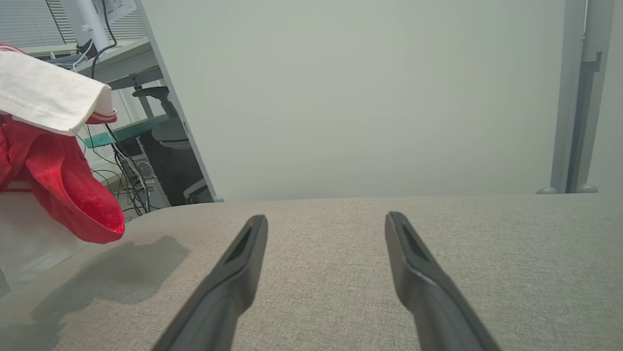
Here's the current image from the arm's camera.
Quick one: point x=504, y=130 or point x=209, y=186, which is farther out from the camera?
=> Point x=209, y=186
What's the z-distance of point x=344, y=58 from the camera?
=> 66.8 cm
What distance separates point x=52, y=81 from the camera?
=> 28.9 cm
